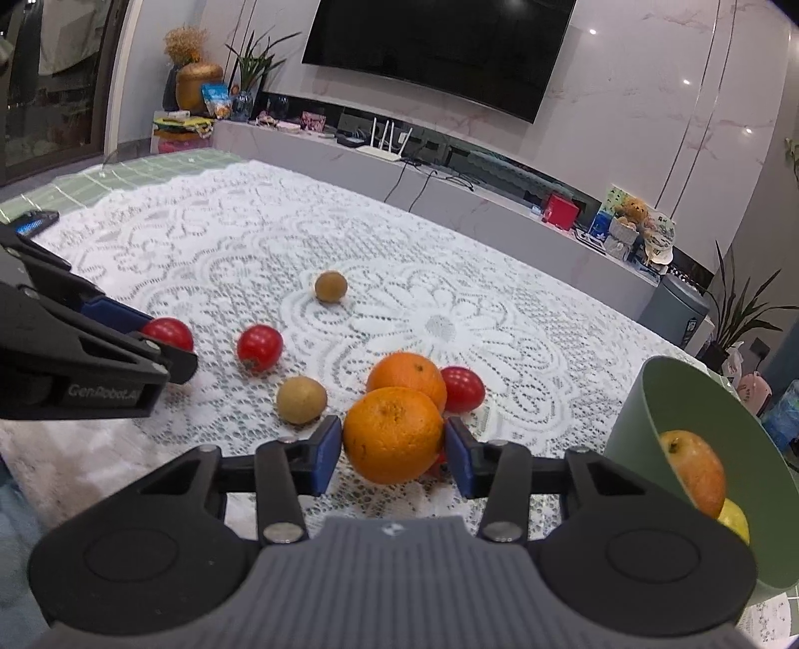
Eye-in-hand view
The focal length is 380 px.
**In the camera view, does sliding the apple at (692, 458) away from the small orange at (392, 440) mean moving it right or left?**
right

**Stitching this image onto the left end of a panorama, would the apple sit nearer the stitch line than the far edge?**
yes

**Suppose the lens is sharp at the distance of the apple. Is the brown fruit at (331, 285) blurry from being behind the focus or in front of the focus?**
behind the focus

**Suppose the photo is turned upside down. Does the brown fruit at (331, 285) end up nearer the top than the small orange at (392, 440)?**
no

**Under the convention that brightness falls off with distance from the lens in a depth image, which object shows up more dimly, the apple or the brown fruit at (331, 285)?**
the brown fruit

